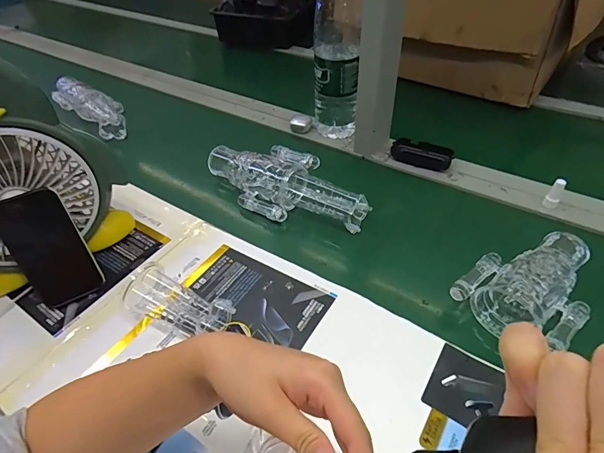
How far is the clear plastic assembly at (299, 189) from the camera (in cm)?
64.4
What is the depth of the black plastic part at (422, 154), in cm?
72.5
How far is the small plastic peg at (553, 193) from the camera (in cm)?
60.7
